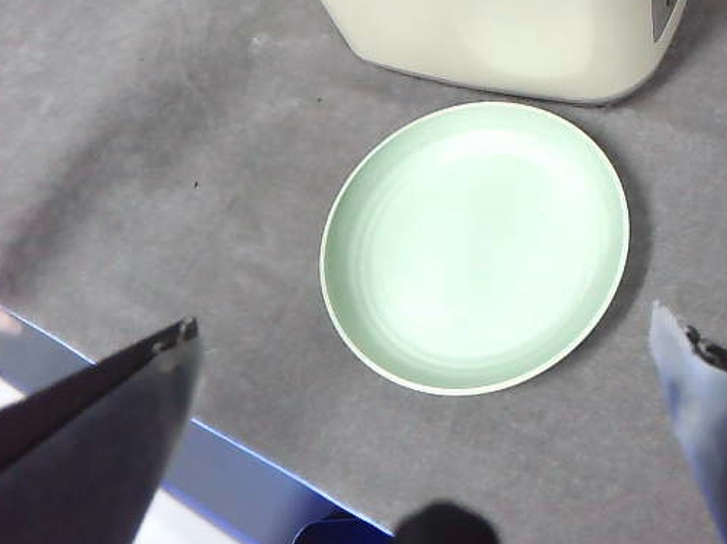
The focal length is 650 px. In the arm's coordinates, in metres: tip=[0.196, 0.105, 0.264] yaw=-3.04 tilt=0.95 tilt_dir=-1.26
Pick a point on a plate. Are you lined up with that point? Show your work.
Plate: at (473, 244)
Going straight down, the gripper lands at: (563, 504)
Offset right in the picture: about -0.041 m
Offset up in the picture: about 0.154 m
Picture right, in the arm's axes = (cos(yaw), sin(yaw)) = (cos(-3.04), sin(-3.04)) = (-0.995, -0.101)
Picture up, in the arm's axes = (-sin(yaw), cos(yaw)) = (0.101, -0.995)
Move = offset right * picture right + offset up * picture up = -0.041 * (-0.995, -0.101) + 0.154 * (0.101, -0.995) = (0.056, -0.149) m
Goal = tip + move = (0.196, 0.105) + (0.056, -0.149) = (0.252, -0.044) m
Distance to move = sqrt(0.056^2 + (-0.149)^2) = 0.159 m
Lined up (within 0.02 m)? 0.159 >= 0.02, so no
